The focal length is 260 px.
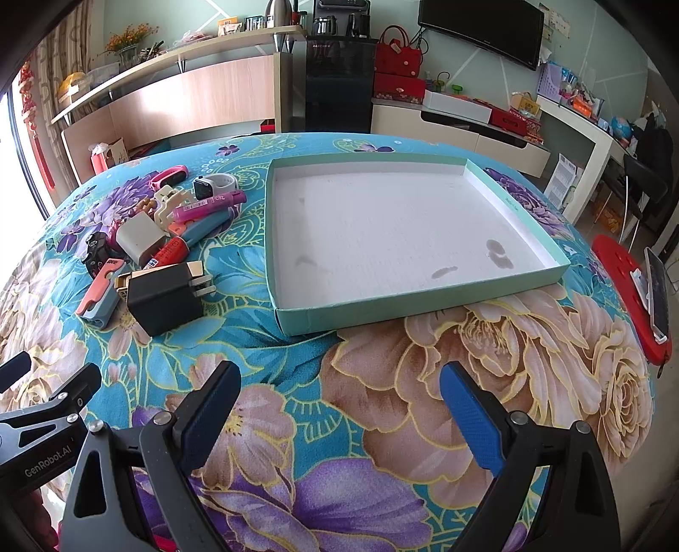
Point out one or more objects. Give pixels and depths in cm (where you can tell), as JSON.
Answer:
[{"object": "pink-and-blue case", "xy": [100, 297]}, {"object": "black charger", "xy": [164, 297], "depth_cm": 14.7}, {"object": "empty mint tray", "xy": [417, 299], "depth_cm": 16.7}, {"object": "red stool", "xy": [623, 291]}, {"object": "white watch", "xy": [214, 185]}, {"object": "magenta tube", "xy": [210, 206], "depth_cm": 23.0}]

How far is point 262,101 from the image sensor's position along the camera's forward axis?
3.595 ft

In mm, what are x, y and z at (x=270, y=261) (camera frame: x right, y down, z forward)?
(-51, -23, 191)

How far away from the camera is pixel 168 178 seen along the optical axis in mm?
294

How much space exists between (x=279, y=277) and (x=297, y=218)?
0.260 feet

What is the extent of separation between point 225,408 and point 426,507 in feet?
0.399

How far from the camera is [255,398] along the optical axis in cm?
14.3

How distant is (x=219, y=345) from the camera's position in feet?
0.533

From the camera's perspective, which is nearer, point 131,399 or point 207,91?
point 131,399

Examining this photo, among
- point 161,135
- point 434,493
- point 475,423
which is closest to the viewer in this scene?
point 475,423

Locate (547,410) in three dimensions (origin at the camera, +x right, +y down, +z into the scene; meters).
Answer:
(0.153, 0.087, 0.129)

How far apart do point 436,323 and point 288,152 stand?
33.0 centimetres

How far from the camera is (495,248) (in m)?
0.237

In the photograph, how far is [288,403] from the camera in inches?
5.61

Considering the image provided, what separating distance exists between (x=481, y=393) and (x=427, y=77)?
5.810ft

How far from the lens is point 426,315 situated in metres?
0.187

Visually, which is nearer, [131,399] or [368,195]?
[131,399]

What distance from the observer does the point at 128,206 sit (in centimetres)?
27.8
